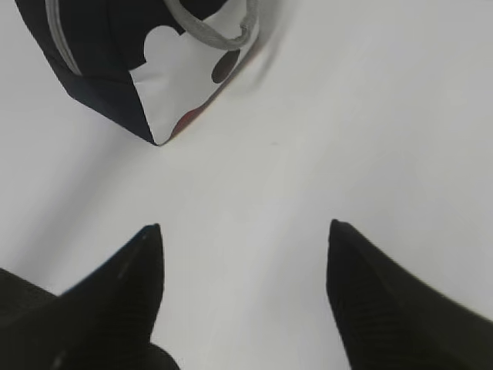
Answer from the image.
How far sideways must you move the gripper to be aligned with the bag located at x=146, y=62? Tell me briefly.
Looks like 85 millimetres to the left.
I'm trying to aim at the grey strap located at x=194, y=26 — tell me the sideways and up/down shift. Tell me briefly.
Approximately 39 millimetres to the left and 51 millimetres up.
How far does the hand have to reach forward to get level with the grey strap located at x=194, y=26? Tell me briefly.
Close to 257 millimetres.
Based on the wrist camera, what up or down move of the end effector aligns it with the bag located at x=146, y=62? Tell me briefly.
Roughly 20 millimetres up.
